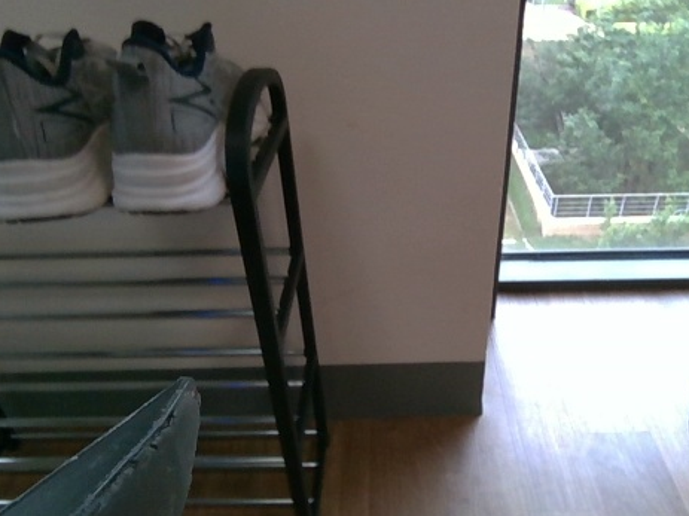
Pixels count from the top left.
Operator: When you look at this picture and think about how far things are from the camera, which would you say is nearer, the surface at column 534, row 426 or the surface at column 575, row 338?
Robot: The surface at column 534, row 426.
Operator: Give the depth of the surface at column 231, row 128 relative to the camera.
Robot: 0.440 m.
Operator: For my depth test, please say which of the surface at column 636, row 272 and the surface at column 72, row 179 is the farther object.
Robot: The surface at column 636, row 272.
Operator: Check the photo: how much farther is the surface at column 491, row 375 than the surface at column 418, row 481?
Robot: 0.163 m.
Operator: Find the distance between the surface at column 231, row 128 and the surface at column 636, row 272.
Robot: 1.004 m.
